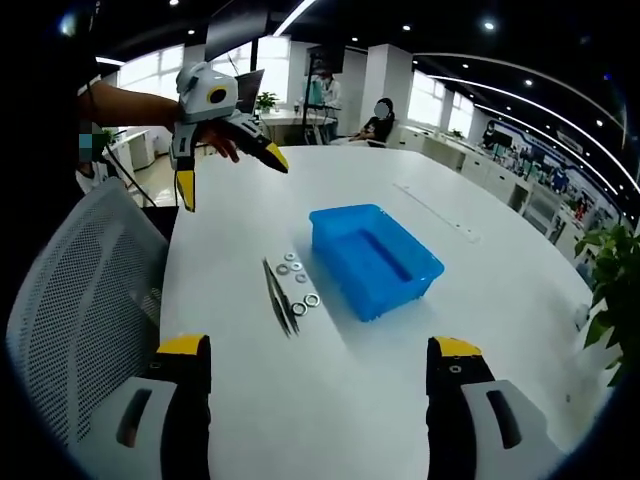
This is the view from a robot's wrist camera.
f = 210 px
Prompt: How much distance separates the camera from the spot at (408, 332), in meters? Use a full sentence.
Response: Looking through the camera, the spot at (408, 332) is about 0.220 meters away.

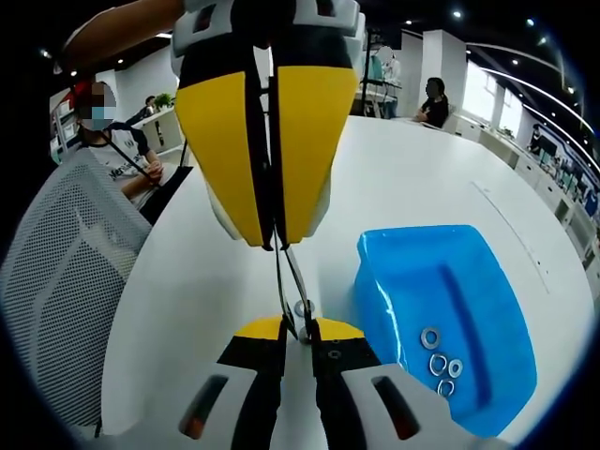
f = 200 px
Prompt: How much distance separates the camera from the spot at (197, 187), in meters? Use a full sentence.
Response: Looking through the camera, the spot at (197, 187) is about 0.273 meters away.

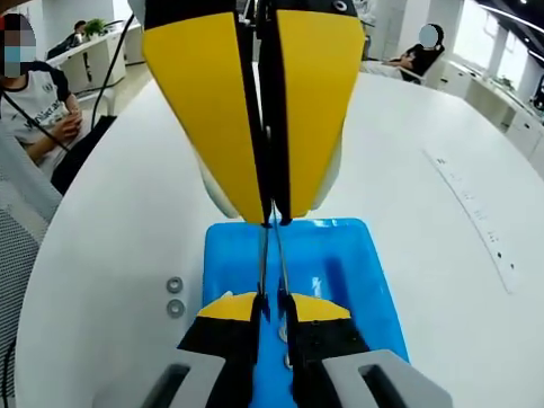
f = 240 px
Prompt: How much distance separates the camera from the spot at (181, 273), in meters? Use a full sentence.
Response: Looking through the camera, the spot at (181, 273) is about 0.196 meters away.

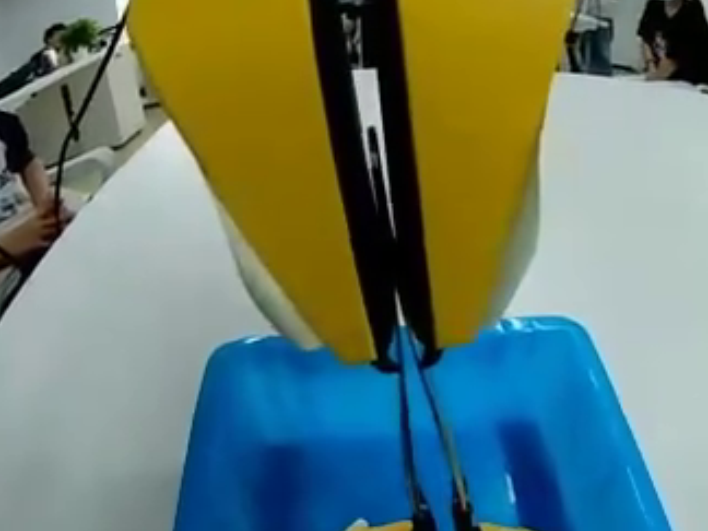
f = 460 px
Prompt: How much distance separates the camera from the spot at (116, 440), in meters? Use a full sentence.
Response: Looking through the camera, the spot at (116, 440) is about 0.182 meters away.

